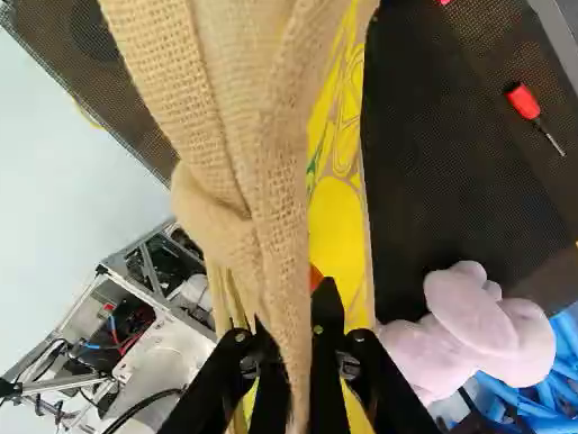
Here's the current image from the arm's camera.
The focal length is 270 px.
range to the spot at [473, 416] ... 0.993 m.
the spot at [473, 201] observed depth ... 0.475 m.
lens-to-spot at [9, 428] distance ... 1.500 m.
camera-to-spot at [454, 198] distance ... 0.473 m.
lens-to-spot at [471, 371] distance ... 0.413 m.
